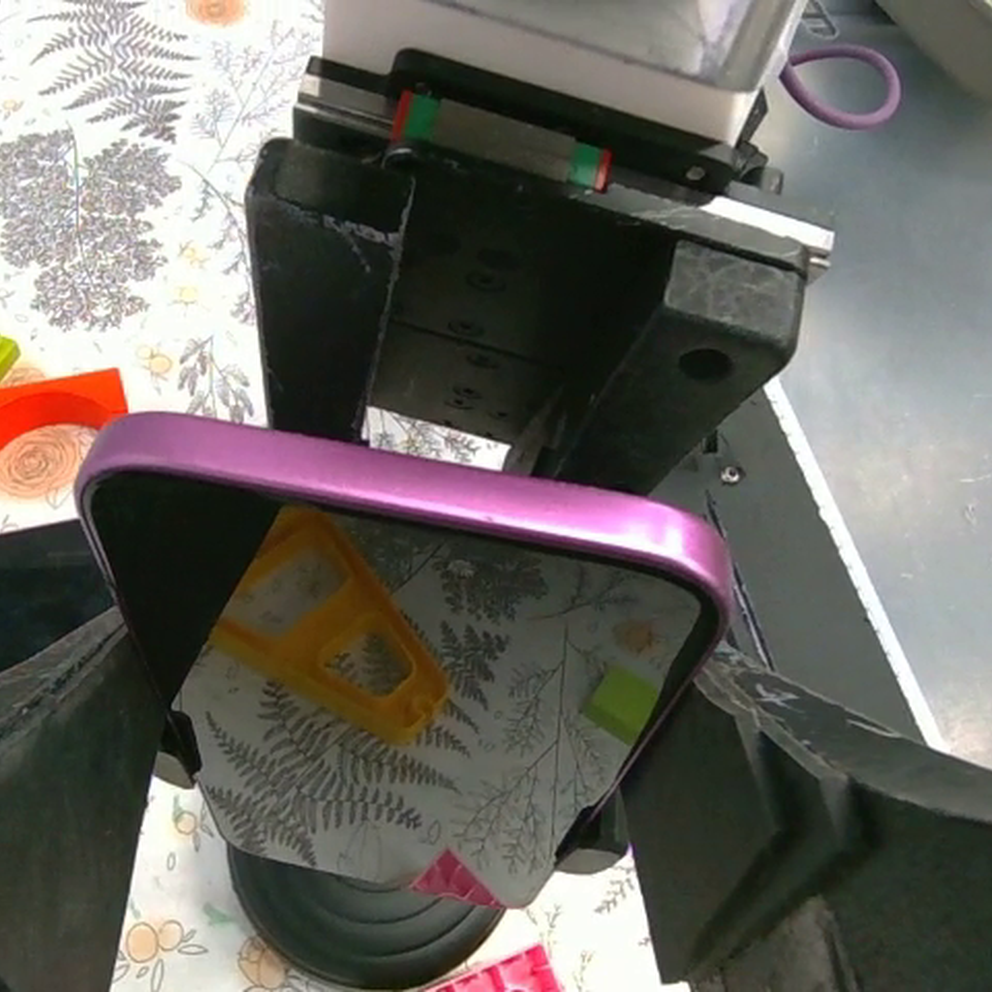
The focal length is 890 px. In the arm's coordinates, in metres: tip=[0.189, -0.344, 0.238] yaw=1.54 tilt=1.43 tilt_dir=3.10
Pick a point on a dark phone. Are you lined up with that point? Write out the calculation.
Dark phone: pixel (5, 590)
Spot straight below the gripper: (345, 865)
Gap right in the picture ~ -0.145 m
Gap up in the picture ~ 0.101 m
Picture right, in the arm's axes = (cos(yaw), sin(yaw)) = (cos(1.54), sin(1.54)) = (0.031, 1.000)
Picture up, in the arm's axes = (-sin(yaw), cos(yaw)) = (-1.000, 0.031)
Move = gap right * picture right + gap up * picture up = -0.145 * (0.031, 1.000) + 0.101 * (-1.000, 0.031) = (-0.105, -0.142) m
New position = tip + move = (0.189, -0.344) + (-0.105, -0.142) = (0.084, -0.486) m
Distance to move = sqrt((-0.105)**2 + (-0.142)**2) = 0.177 m
Lined up (within 0.02 m)? 0.177 >= 0.02, so no
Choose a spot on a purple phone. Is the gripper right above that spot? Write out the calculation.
Purple phone: pixel (546, 583)
Spot straight below the gripper: (345, 865)
Gap right in the picture ~ 0.011 m
Gap up in the picture ~ -0.021 m (measured in the arm's xy plane; from this camera angle, the point appears above the landing spot)
Picture right, in the arm's axes = (cos(yaw), sin(yaw)) = (cos(1.54), sin(1.54)) = (0.031, 1.000)
Picture up, in the arm's axes = (-sin(yaw), cos(yaw)) = (-1.000, 0.031)
Move = gap right * picture right + gap up * picture up = 0.011 * (0.031, 1.000) + (-0.021) * (-1.000, 0.031) = (0.021, 0.010) m
New position = tip + move = (0.189, -0.344) + (0.021, 0.010) = (0.210, -0.334) m
Distance to move = sqrt(0.021**2 + 0.010**2) = 0.023 m
Lined up (within 0.02 m)? 0.023 >= 0.02, so no
